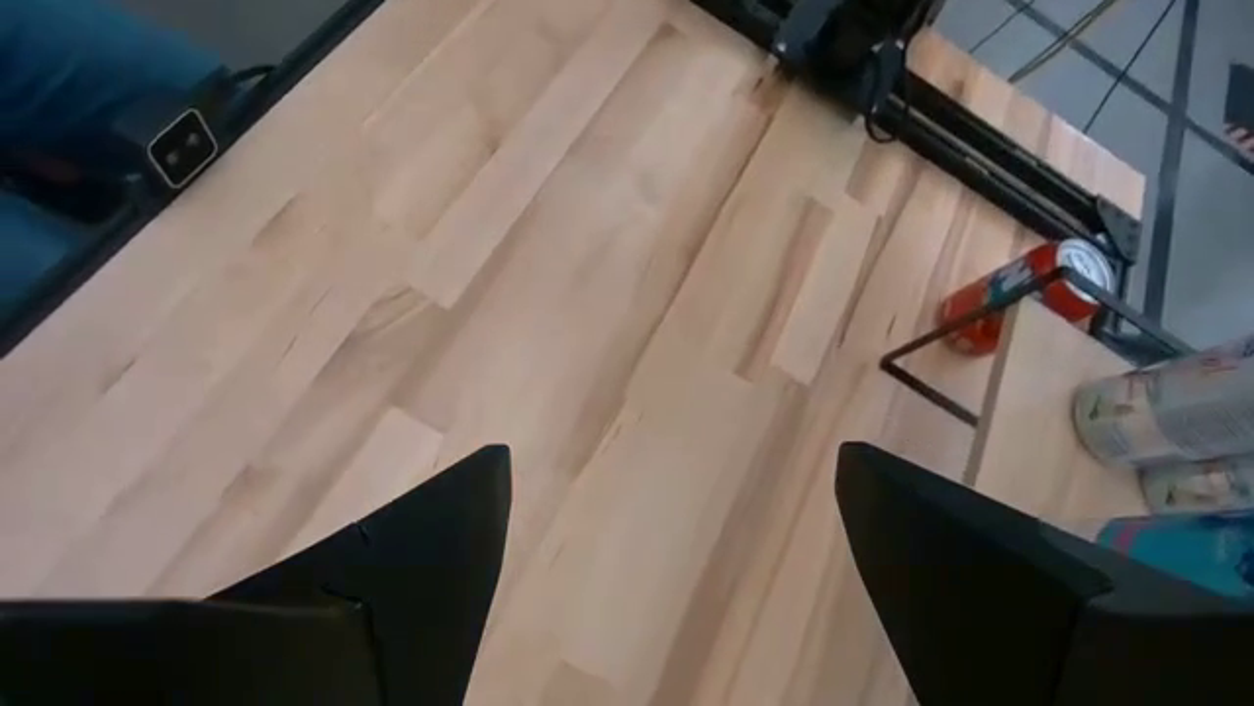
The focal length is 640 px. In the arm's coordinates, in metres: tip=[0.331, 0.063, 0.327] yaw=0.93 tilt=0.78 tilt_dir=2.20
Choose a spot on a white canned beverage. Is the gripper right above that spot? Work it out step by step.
White canned beverage: at (1164, 414)
Going straight down, the gripper lands at: (491, 571)
Error right in the picture ≈ 0.338 m
Error up in the picture ≈ 0.076 m
Picture right, in the arm's axes = (cos(yaw), sin(yaw)) = (cos(0.93), sin(0.93)) = (0.598, 0.802)
Picture up, in the arm's axes = (-sin(yaw), cos(yaw)) = (-0.802, 0.598)
Move = error right * picture right + error up * picture up = 0.338 * (0.598, 0.802) + 0.076 * (-0.802, 0.598) = (0.141, 0.317) m
New position = tip + move = (0.331, 0.063) + (0.141, 0.317) = (0.472, 0.380) m
Distance to move = sqrt(0.141^2 + 0.317^2) = 0.347 m
Lined up (within 0.02 m)? 0.347 >= 0.02, so no
